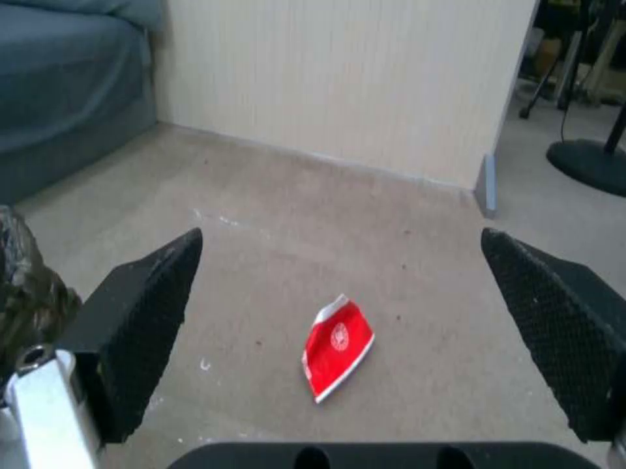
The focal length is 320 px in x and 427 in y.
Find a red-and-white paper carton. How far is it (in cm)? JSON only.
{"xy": [340, 339], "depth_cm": 57.0}
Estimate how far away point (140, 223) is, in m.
0.799
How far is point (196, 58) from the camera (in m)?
1.159
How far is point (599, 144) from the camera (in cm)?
151.1
